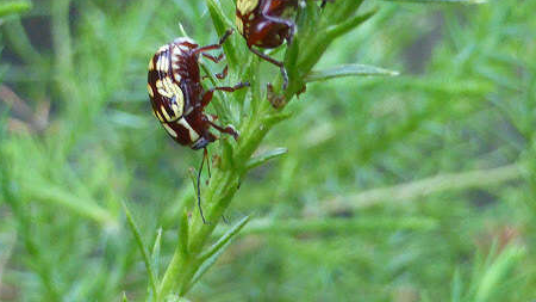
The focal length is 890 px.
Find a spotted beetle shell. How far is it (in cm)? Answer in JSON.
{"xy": [178, 91], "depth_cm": 4.8}
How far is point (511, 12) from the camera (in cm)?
6.8
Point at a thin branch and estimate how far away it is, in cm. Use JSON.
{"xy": [418, 190], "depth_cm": 7.4}
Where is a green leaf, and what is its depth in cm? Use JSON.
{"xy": [338, 223], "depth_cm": 5.3}
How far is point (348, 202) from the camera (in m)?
0.072
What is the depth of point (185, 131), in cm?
5.0
